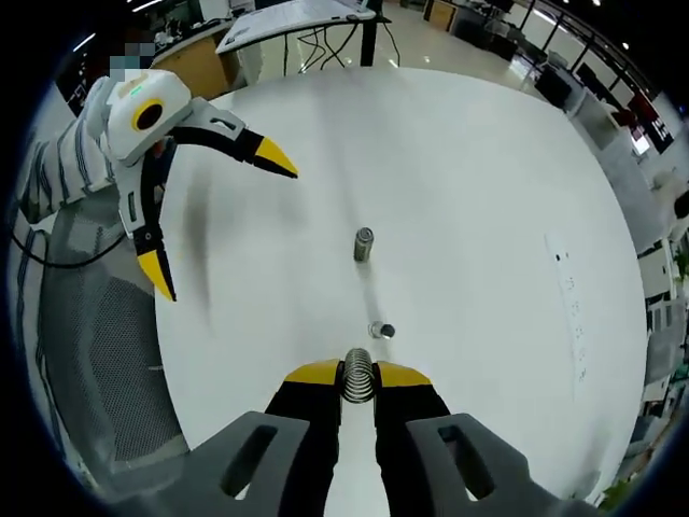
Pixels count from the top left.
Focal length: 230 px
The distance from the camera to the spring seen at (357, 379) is 3.9 in.
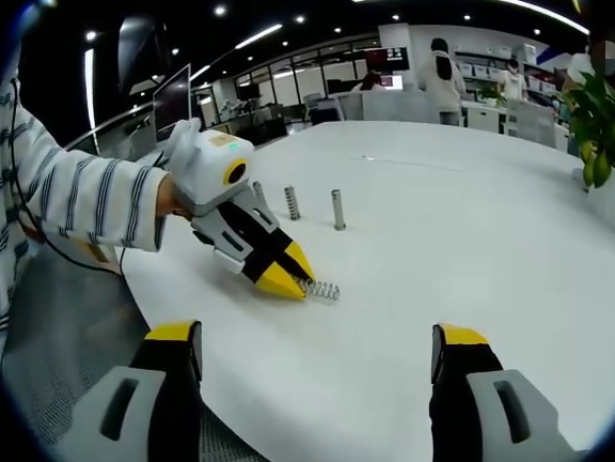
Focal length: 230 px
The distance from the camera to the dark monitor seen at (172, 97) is 22.0 in.
